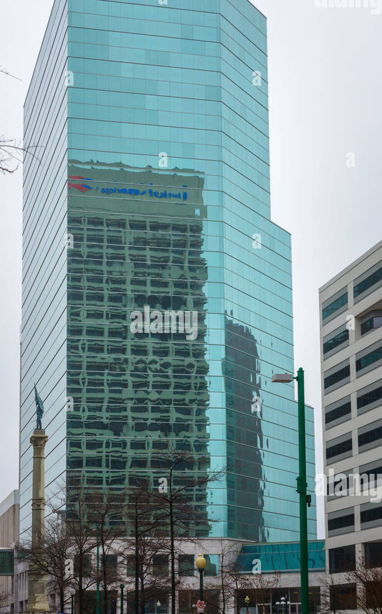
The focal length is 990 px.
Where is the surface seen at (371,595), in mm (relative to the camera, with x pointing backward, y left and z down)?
(-44904, -8235, 13179)

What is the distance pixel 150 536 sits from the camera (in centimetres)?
7552

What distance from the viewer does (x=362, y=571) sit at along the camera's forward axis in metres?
63.7

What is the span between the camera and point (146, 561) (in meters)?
70.3

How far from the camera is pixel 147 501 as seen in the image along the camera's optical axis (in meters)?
70.1

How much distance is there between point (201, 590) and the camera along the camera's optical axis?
44.0 meters

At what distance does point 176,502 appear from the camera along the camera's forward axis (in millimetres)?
62184

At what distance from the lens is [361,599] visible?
46.6 meters

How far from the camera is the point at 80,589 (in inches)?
2538

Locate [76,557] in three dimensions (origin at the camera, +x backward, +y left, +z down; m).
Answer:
(-69.92, 8.19, 17.96)

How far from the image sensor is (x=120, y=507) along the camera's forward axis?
75191mm
